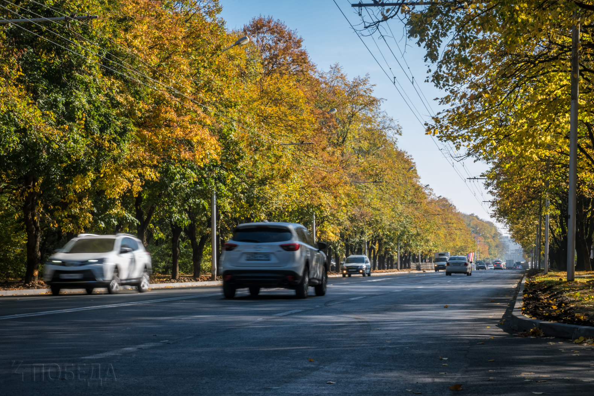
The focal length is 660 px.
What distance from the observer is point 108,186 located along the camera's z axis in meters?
24.6

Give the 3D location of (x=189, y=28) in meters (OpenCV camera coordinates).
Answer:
(-4.99, -7.90, 30.52)

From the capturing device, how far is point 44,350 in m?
7.49

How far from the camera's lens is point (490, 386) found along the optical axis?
5786 mm

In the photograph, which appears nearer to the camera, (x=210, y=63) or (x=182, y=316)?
(x=182, y=316)

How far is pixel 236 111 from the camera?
31849 mm

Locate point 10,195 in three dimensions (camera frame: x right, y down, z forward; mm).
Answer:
(-15477, -142, 35411)

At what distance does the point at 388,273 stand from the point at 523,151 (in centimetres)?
4391

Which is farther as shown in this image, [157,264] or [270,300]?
[157,264]

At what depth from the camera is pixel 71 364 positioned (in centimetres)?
662

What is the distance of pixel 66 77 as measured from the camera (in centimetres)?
2109

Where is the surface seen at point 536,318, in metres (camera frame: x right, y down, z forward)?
(4.02, 2.02, 11.01)

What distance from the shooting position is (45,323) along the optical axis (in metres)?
10.4

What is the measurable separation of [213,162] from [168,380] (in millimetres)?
24829

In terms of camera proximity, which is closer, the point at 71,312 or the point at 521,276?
the point at 71,312

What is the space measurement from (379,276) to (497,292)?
77.4 feet

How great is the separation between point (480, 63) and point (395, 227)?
49.7 meters

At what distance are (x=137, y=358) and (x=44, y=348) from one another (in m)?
1.41

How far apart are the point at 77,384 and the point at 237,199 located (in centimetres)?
3016

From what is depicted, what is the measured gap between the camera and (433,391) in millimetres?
5576

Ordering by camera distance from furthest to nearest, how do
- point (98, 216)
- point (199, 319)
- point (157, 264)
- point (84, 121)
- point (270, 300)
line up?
point (157, 264) > point (98, 216) > point (84, 121) > point (270, 300) > point (199, 319)

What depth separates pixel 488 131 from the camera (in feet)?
66.4

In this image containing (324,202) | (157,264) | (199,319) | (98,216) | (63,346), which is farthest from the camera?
(157,264)
